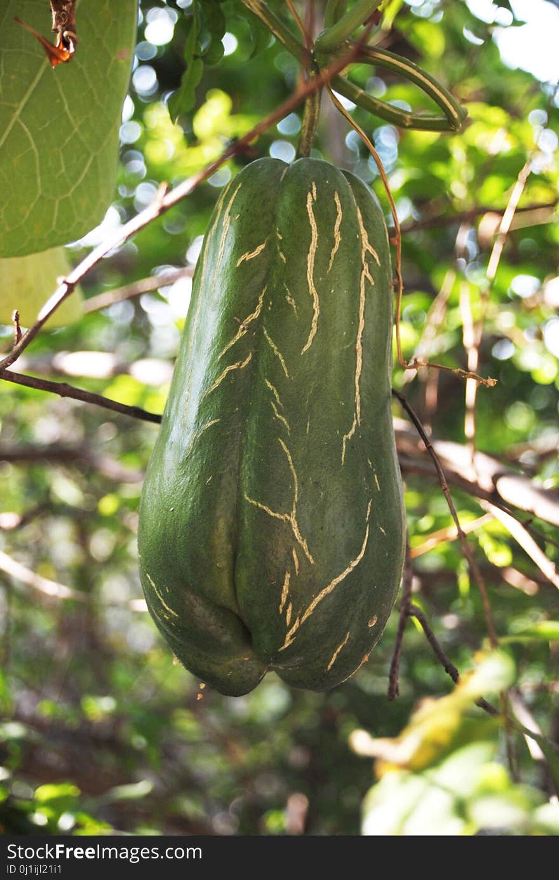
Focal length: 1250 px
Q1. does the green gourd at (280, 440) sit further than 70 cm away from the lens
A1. no

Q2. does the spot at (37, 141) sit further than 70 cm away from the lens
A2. no

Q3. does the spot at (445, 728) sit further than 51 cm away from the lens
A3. no

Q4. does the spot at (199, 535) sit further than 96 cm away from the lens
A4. no

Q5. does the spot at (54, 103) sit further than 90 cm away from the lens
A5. no

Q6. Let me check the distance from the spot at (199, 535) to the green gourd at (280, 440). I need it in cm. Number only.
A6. 4.5

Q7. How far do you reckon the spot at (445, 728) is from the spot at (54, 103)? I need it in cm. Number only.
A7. 32.0

